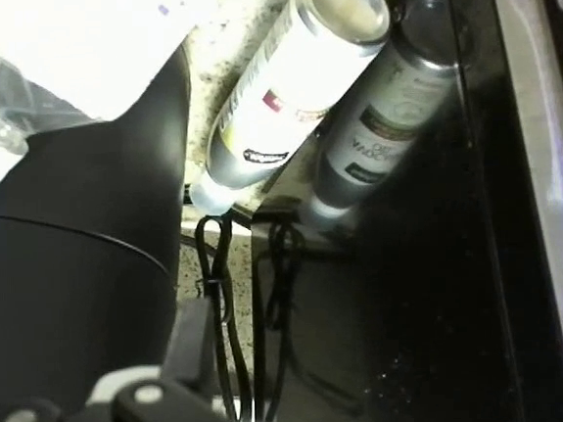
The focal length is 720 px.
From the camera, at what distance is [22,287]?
272 millimetres

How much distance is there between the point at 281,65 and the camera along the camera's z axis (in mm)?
381

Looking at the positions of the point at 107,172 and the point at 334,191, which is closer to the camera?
the point at 107,172

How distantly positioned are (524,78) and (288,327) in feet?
1.040

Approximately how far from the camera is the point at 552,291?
0.238 meters

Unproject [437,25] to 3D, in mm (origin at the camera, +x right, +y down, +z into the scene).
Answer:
(79, -93, 370)

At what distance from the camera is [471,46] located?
0.305 metres

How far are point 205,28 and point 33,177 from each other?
0.535 feet

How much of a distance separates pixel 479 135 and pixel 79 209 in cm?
16.6

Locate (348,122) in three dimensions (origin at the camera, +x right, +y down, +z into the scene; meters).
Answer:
(0.040, -0.053, 0.437)

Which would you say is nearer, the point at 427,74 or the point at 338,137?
the point at 427,74

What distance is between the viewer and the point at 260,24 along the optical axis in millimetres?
414

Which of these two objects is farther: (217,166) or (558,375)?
(217,166)

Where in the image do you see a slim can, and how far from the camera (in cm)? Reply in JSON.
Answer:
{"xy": [299, 76], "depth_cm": 37.8}

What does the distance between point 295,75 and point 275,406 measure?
0.261m

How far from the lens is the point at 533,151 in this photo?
10.30 inches

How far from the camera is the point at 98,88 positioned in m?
0.247

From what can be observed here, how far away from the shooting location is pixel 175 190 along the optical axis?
369mm
